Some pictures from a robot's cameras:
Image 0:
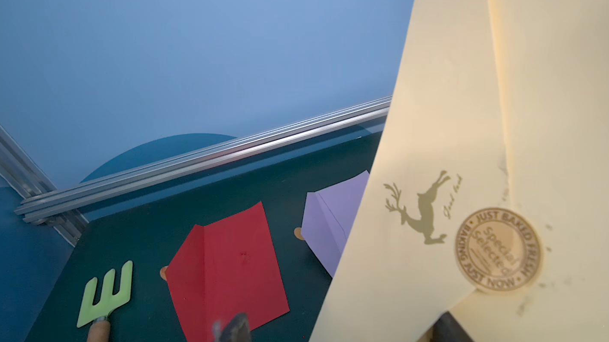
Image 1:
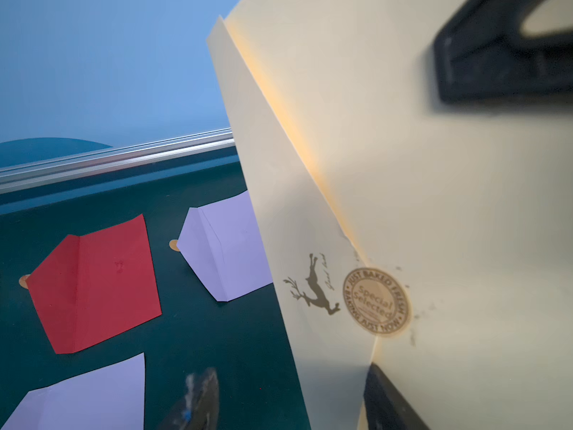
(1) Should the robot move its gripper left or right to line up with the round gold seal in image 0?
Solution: Right
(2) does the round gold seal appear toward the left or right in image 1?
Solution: Right
